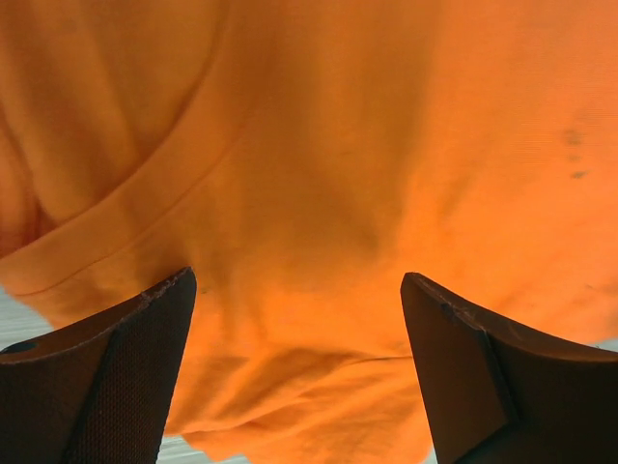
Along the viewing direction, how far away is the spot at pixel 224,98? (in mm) approximately 119 mm
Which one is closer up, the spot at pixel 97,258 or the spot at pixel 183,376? the spot at pixel 97,258
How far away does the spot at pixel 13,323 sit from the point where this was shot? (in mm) approximately 146 mm
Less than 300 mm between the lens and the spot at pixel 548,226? yes
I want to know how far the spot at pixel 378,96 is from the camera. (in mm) approximately 131 mm
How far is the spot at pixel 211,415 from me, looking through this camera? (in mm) approximately 193 mm
